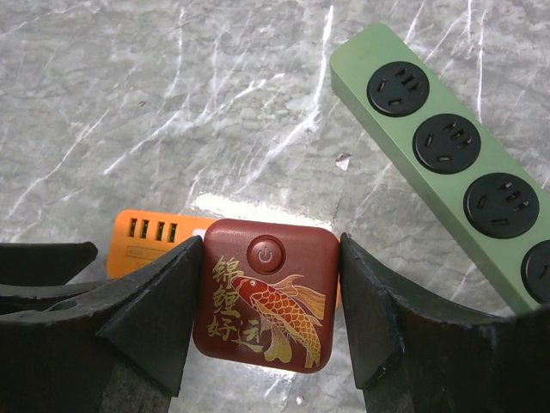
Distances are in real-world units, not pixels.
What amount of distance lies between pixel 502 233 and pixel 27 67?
419mm

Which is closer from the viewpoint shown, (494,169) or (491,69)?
(494,169)

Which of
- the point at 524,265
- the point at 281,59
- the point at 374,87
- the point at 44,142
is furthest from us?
the point at 44,142

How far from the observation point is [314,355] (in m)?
0.12

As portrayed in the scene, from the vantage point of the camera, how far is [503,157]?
18.8 cm

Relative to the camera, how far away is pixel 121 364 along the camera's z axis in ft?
0.25

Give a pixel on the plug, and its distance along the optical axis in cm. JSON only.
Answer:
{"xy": [267, 293], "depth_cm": 12.6}

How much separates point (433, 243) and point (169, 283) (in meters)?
0.17

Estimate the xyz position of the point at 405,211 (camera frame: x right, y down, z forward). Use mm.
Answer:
(82, 4, 222)

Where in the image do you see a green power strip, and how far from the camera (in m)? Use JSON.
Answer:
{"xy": [447, 146], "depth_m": 0.194}

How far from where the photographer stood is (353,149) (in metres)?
0.24

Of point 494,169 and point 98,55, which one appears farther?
point 98,55

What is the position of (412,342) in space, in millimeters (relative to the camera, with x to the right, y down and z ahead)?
(24, 25, 62)

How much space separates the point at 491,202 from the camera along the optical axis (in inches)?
7.21

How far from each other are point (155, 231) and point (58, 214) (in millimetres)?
121

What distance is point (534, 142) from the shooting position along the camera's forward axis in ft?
0.69

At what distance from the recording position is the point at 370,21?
0.25 meters

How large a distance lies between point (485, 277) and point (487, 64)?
142mm

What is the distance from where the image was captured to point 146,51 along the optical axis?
29.5 cm
